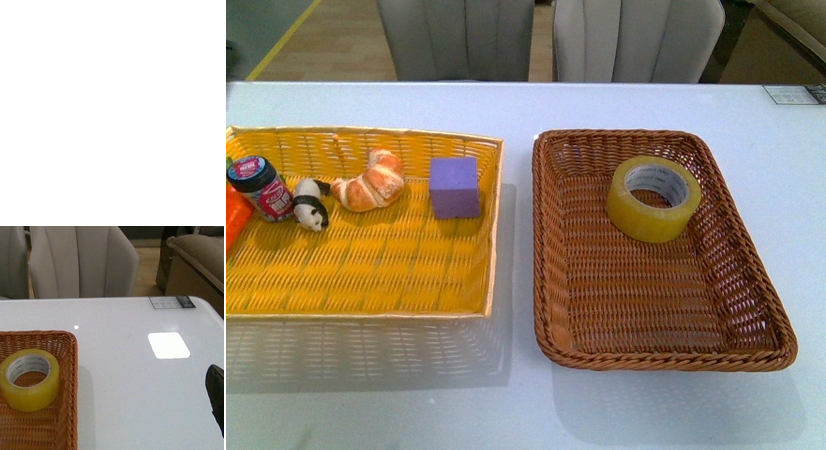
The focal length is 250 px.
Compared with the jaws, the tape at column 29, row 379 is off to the left.
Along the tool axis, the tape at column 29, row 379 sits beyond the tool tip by 306 mm.
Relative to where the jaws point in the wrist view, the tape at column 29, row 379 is 304 mm down.
